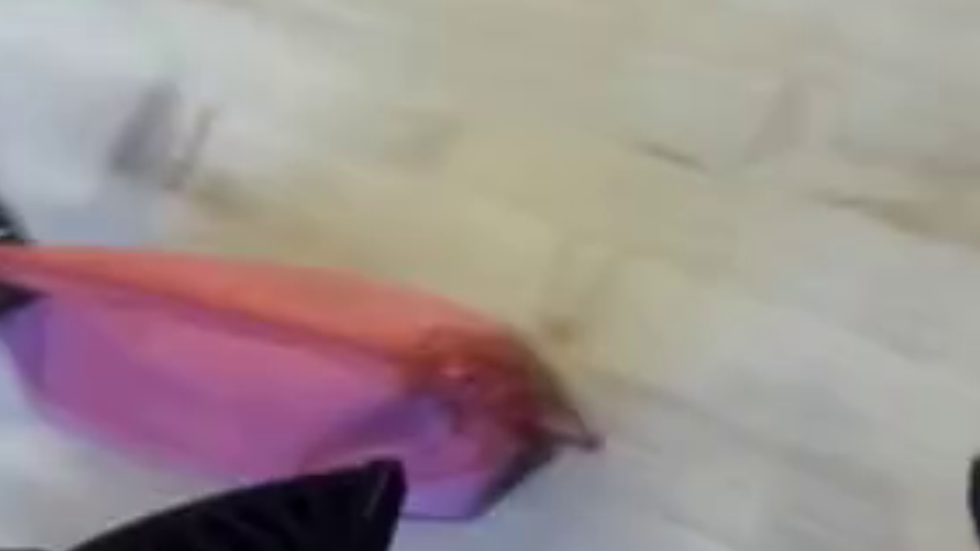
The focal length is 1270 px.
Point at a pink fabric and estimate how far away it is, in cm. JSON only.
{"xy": [251, 372], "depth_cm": 44.1}
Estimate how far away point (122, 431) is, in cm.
49.5
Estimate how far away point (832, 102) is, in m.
0.500
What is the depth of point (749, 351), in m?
0.474
